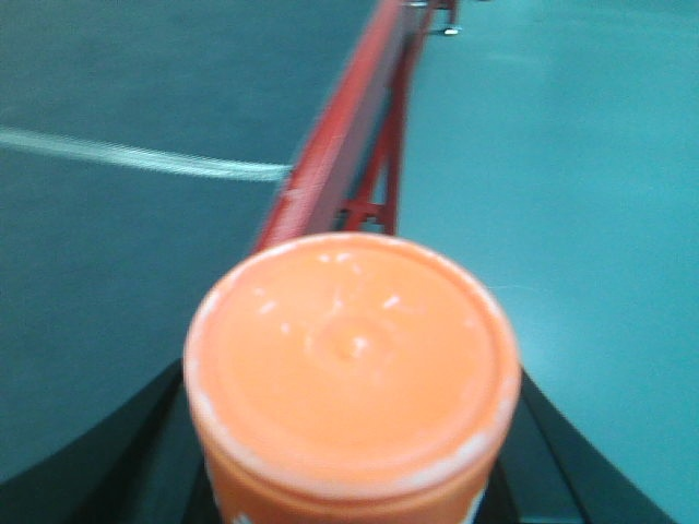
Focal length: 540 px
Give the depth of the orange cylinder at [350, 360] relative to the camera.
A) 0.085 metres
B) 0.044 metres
A) 0.085 metres
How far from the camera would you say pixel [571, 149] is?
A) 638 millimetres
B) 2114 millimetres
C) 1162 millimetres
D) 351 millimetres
B) 2114 millimetres
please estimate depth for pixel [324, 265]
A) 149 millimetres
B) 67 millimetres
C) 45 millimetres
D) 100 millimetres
D) 100 millimetres
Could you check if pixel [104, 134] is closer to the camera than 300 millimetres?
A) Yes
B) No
B) No
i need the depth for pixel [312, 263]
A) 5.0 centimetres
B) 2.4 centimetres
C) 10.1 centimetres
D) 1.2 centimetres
C) 10.1 centimetres
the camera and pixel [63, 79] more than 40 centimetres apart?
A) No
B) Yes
B) Yes
